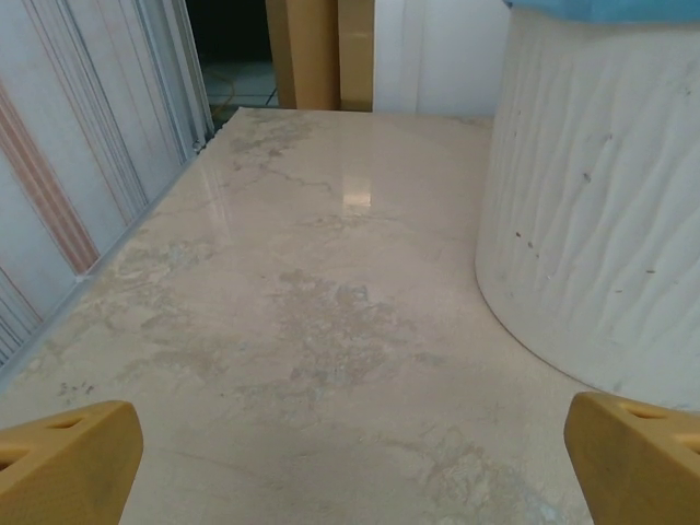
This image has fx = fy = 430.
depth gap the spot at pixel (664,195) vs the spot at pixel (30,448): 0.110 meters
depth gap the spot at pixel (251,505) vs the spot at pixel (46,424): 0.140 meters
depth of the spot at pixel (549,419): 0.252 meters
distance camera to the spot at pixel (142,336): 0.307 meters
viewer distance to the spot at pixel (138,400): 0.269 meters
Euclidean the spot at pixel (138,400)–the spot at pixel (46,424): 0.210 meters
